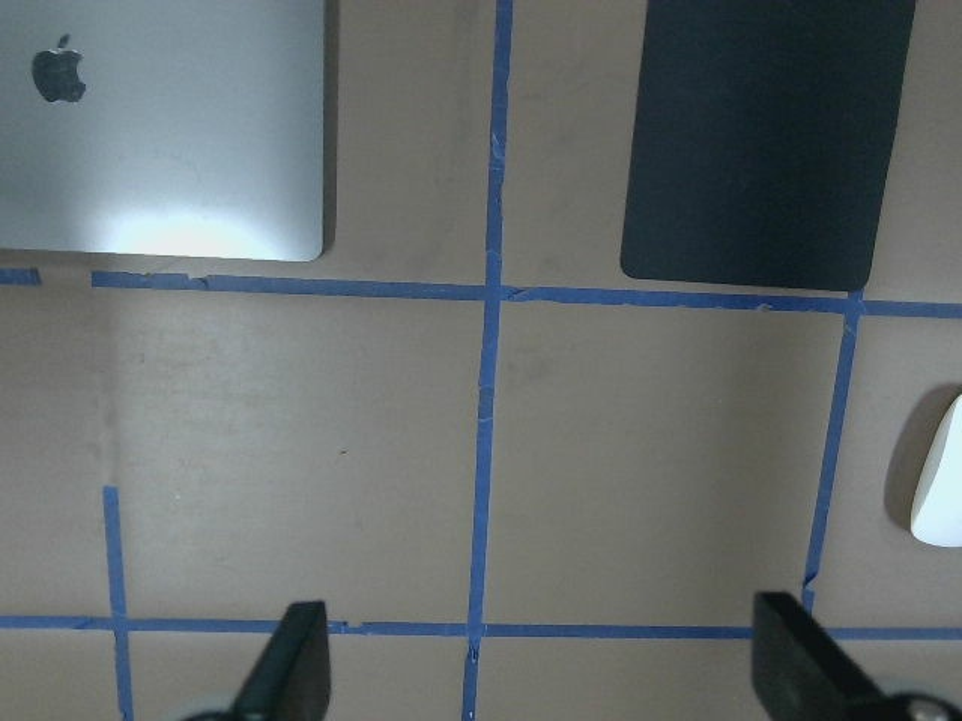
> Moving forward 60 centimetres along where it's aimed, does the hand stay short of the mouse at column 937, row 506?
no
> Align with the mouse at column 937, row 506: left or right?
right
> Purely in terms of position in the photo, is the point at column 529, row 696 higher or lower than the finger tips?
lower
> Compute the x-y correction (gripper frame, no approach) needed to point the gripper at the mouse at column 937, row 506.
right by 29.7 centimetres and down by 7.1 centimetres
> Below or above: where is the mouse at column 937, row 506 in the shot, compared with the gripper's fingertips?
above
